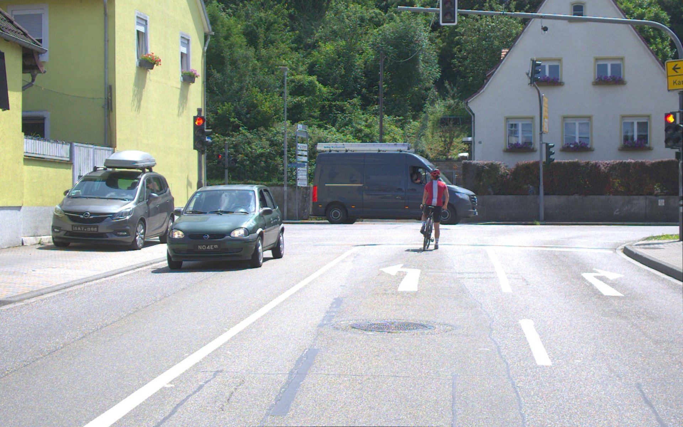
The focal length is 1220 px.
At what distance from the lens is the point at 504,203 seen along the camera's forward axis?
165ft

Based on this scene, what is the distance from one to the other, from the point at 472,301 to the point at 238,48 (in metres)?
50.4

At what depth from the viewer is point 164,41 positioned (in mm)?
33801

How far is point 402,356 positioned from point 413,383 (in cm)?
140

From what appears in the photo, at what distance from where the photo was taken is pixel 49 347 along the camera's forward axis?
11.1 metres

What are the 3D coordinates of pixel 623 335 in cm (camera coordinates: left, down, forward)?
(-285, 125, 1223)

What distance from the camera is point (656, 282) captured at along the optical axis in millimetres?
18511

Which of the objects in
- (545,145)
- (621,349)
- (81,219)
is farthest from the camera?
(545,145)

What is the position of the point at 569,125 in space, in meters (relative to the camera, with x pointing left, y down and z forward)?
(-10.42, -3.74, 55.09)

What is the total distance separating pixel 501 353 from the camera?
10860mm

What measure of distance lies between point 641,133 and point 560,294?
40.1m

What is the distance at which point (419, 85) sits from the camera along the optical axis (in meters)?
75.6

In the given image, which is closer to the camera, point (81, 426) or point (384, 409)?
point (81, 426)

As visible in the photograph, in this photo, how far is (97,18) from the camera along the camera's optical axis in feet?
102

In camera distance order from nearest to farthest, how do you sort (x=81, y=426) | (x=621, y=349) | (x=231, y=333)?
(x=81, y=426) < (x=621, y=349) < (x=231, y=333)

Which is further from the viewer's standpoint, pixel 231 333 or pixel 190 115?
pixel 190 115

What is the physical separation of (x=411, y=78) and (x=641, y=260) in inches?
2074

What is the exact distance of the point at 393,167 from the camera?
143 feet

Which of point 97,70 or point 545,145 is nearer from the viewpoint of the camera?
point 97,70

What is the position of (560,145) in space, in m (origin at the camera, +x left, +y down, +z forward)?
(-10.04, -2.87, 55.20)

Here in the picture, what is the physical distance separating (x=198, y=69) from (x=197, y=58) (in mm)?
320

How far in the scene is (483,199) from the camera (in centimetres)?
5058

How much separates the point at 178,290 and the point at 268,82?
4352 centimetres
